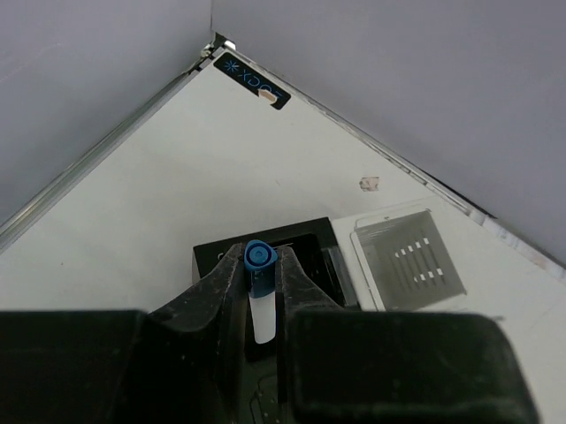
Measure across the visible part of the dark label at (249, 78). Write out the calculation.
Real size ≈ 11.0 cm
Endpoints: (219, 57), (285, 103)
Size in the image = √((285 - 219)² + (103 - 57)²) = 80 px
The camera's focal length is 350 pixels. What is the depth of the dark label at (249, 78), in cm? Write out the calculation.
Depth = focal length · real size / size in the image = 350 · 11.0 / 80 = 48.1 cm
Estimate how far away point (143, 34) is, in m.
0.38
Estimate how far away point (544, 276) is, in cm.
46.8
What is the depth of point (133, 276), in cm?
34.9
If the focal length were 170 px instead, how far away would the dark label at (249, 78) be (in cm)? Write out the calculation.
Depth = focal length · real size / size in the image = 170 · 11.0 / 80 = 23.4 cm
